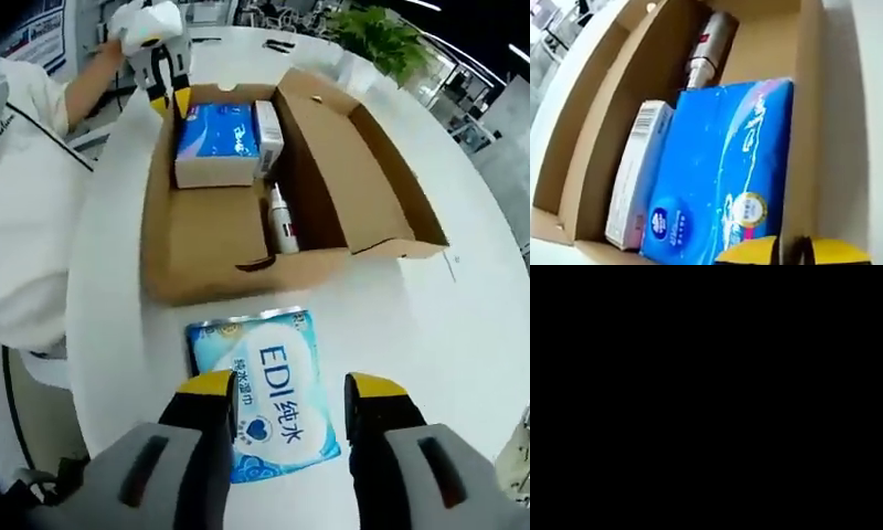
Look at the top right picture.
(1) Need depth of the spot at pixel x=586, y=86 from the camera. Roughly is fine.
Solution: Around 324 mm
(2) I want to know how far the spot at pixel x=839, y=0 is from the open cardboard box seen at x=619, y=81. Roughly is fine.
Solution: Around 263 mm
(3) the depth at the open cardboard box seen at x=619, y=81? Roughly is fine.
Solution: Around 204 mm
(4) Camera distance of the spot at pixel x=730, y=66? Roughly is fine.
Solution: Around 267 mm
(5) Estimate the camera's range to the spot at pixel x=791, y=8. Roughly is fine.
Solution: Around 250 mm
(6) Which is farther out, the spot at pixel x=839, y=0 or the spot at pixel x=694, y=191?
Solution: The spot at pixel x=839, y=0
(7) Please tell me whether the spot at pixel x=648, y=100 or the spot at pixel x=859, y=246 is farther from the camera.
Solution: The spot at pixel x=648, y=100
